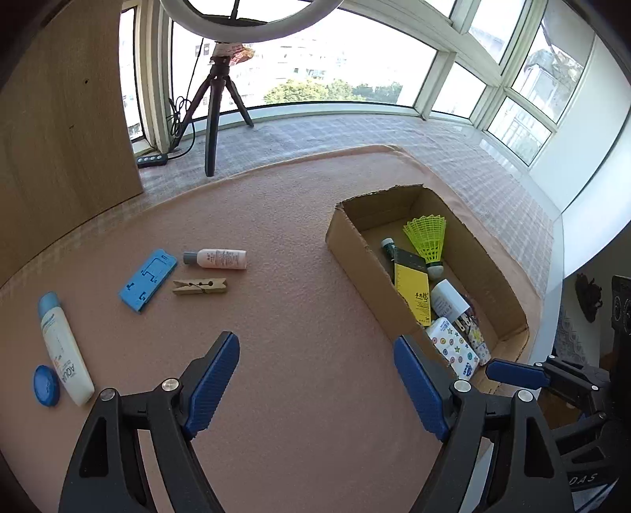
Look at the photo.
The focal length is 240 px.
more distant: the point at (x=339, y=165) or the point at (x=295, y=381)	The point at (x=339, y=165).
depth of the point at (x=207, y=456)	0.152 m.
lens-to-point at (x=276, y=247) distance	0.288 m.
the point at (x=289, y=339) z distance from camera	0.232 m.
